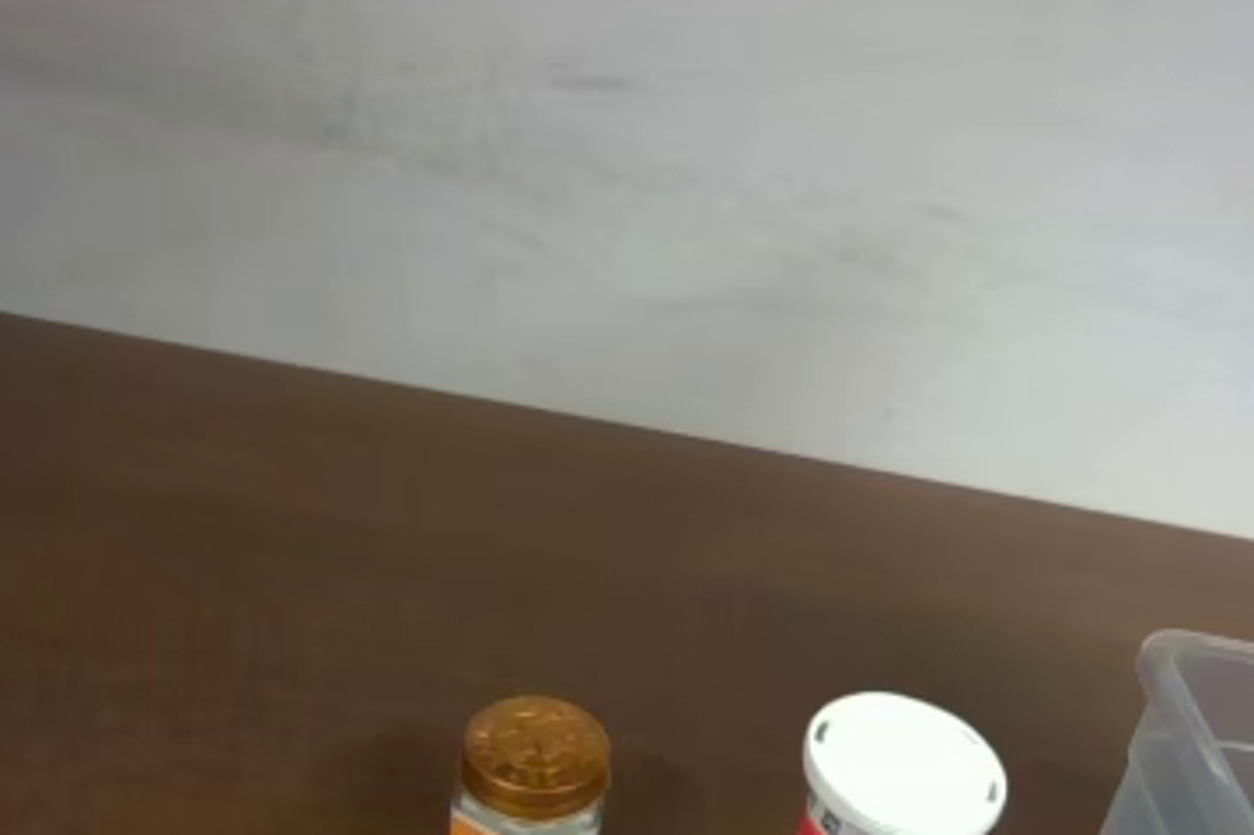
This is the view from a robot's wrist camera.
Is the white cap at (899, 766)'s width under 73 millimetres? (yes/no) yes
Which is farther from the spot the photo was taken from, the white cap at (899, 766) or the small gold-lidded jar? the small gold-lidded jar
Work out how far the white cap at (899, 766) is from the small gold-lidded jar at (536, 742). 145 millimetres
